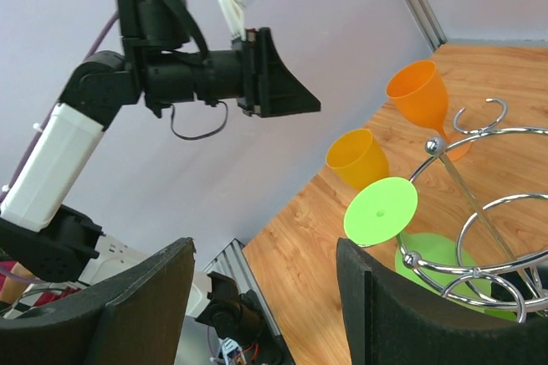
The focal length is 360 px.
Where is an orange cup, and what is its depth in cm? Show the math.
Position in the image: (356, 172)
Endpoints: (334, 171), (380, 148)
Size in the image = √((380 - 334)² + (171 - 148)²) = 51 px
Real size ≈ 7.8 cm
Distance from the camera = focal length × real size / size in the image = 360 × 7.8 / 51 = 55.1 cm
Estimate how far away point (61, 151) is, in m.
0.415
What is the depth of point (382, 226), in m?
0.317
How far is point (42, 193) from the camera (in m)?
0.434
